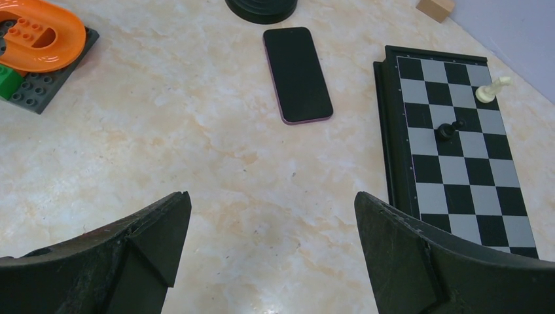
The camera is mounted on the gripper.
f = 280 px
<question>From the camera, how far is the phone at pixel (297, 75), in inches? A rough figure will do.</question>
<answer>15 in</answer>
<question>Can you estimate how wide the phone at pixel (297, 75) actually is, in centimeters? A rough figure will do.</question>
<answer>7 cm</answer>
